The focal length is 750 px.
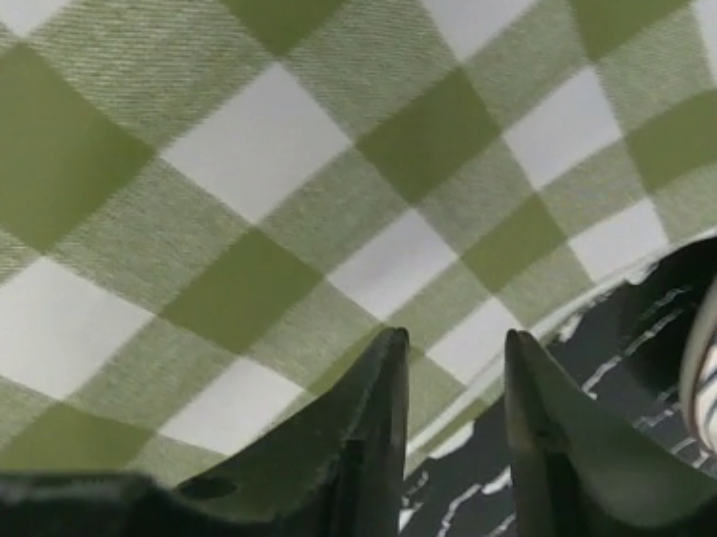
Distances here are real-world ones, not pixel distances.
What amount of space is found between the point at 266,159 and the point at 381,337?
0.127ft

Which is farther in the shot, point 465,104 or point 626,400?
point 626,400

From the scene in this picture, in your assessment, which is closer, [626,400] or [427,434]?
[427,434]

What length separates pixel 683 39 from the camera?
0.15 m

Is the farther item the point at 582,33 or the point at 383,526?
the point at 582,33

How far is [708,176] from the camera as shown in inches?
7.16

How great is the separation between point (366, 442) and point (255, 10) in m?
0.07

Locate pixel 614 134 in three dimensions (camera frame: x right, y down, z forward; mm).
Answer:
(59, -31, 166)

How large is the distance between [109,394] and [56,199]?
0.05 m

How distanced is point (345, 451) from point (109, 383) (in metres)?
0.08

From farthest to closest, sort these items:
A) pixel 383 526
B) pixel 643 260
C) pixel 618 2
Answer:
pixel 643 260, pixel 618 2, pixel 383 526

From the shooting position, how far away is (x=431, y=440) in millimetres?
229

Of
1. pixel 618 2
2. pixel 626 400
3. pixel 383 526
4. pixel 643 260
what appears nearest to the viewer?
pixel 383 526

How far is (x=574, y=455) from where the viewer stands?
83 millimetres

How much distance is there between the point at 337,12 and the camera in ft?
0.41

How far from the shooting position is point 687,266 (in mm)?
239

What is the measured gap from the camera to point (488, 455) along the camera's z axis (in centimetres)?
25.2

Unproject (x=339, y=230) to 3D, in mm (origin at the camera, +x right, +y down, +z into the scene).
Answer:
(-3, -8, 156)

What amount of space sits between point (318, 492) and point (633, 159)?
13.0 centimetres

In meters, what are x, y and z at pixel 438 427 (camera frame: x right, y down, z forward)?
(0.025, 0.048, 0.226)

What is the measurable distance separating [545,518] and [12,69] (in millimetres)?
95

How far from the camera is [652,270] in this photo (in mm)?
231

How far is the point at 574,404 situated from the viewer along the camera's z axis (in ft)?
0.33
